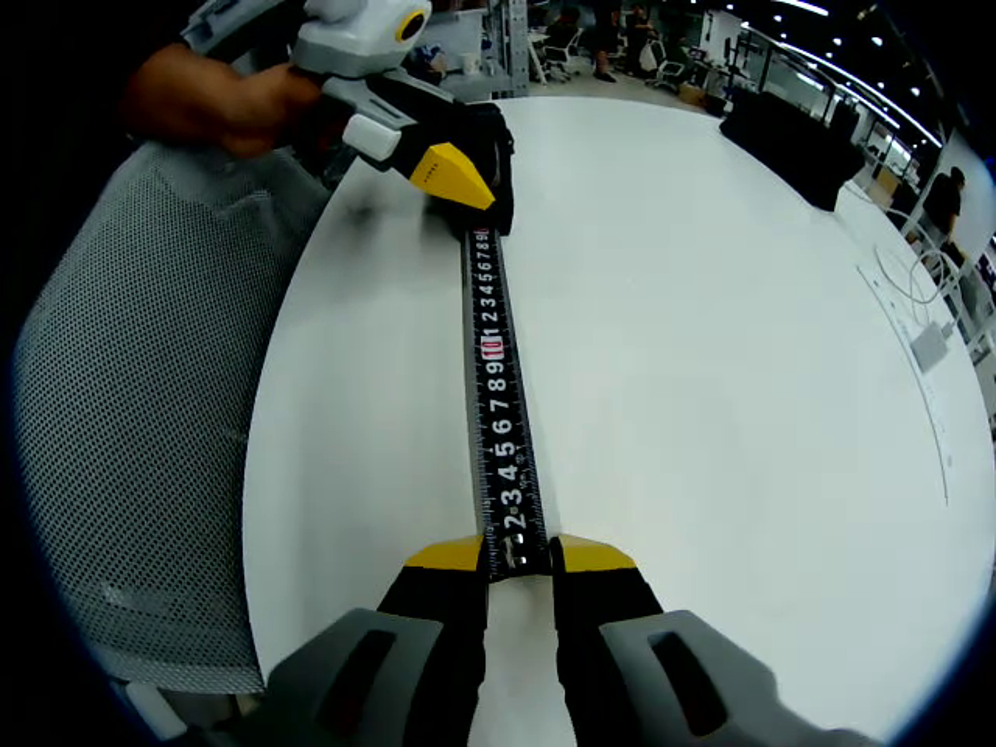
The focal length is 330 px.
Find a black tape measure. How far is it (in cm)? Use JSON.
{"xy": [506, 481], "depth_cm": 12.5}
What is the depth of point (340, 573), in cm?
12.1
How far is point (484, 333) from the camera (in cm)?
15.8
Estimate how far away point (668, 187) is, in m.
0.245
